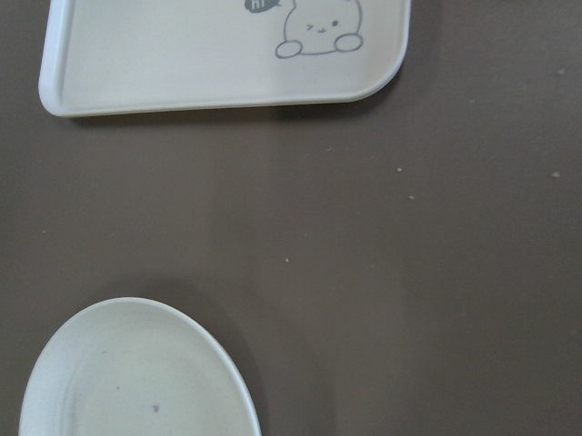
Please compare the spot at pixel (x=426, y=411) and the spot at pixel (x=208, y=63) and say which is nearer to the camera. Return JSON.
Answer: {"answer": "spot at pixel (x=426, y=411)"}
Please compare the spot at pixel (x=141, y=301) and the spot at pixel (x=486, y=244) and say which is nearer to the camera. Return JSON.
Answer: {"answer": "spot at pixel (x=486, y=244)"}
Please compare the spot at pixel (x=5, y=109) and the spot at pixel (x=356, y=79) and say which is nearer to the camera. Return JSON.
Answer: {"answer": "spot at pixel (x=356, y=79)"}
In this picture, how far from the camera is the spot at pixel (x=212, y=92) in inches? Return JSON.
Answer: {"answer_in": 12}
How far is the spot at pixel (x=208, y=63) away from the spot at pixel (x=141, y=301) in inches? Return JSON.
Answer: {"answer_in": 7}
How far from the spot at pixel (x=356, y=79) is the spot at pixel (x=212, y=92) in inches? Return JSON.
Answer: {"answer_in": 4}
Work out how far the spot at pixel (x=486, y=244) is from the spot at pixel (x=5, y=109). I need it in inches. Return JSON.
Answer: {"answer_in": 17}
